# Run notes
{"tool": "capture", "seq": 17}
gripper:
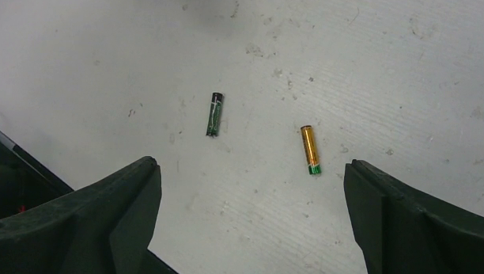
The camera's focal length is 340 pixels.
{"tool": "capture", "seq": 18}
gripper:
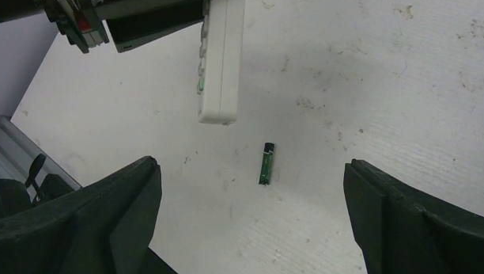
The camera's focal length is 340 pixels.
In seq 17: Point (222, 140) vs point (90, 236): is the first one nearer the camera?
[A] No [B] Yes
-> [A] No
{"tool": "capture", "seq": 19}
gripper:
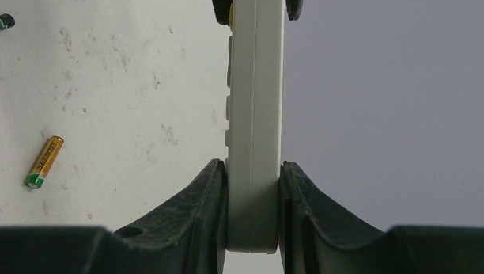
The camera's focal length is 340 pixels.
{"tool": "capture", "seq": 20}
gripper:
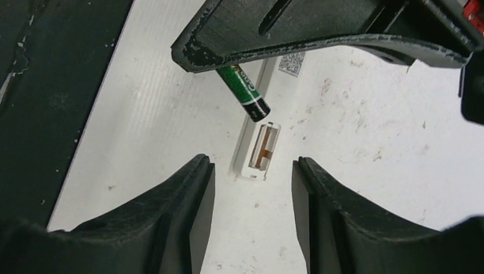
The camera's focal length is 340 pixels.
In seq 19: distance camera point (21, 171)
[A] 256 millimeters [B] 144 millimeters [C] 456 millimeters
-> [A] 256 millimeters
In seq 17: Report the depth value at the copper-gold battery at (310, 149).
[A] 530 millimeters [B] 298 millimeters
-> [B] 298 millimeters
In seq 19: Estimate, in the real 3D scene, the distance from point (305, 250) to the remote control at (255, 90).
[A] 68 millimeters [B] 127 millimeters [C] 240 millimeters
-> [A] 68 millimeters
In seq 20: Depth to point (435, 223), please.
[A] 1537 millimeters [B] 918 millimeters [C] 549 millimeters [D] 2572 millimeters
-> [C] 549 millimeters
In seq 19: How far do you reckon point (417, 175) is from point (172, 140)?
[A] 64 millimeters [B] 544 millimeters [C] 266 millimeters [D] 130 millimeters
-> [B] 544 millimeters
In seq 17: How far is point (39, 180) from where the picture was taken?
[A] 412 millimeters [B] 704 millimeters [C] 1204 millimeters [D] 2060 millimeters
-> [A] 412 millimeters
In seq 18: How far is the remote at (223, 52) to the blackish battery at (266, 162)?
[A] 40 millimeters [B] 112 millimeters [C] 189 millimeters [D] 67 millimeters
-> [C] 189 millimeters
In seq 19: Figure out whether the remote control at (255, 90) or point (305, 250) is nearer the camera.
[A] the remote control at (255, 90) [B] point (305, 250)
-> [B] point (305, 250)
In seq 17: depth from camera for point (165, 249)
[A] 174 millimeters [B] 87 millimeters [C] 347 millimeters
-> [C] 347 millimeters
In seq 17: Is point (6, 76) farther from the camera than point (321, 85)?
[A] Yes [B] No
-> [A] Yes
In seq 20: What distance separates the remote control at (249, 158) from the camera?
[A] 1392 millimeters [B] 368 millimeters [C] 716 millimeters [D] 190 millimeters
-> [B] 368 millimeters
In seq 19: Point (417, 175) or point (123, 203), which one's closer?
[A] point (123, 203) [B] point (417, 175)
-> [A] point (123, 203)
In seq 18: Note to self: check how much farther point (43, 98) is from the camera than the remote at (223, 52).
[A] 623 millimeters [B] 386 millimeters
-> [B] 386 millimeters
